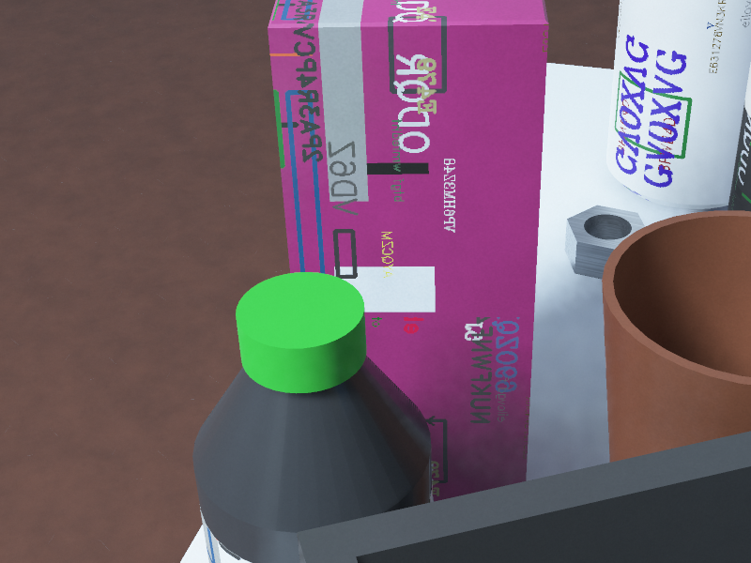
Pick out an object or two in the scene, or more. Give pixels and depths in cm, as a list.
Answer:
- box [424, 201]: 32.5 cm

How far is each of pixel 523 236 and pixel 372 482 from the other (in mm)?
85

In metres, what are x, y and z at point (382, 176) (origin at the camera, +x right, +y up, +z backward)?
(0.002, 0.028, -0.321)

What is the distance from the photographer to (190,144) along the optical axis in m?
2.196

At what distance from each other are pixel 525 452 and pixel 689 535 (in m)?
0.108

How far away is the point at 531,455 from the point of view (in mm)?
440

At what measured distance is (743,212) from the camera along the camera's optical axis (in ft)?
1.170

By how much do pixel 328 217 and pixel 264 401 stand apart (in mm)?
66

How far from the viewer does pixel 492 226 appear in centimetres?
32.8

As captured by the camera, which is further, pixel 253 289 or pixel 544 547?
pixel 253 289

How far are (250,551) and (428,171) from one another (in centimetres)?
10.7

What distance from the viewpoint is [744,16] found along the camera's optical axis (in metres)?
0.511

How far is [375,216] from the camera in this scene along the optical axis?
328mm

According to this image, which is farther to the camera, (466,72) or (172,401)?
(172,401)

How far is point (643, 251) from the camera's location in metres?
0.351

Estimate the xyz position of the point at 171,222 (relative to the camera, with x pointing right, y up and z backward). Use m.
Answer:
(-0.333, 0.096, -1.978)

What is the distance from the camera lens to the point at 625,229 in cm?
53.8
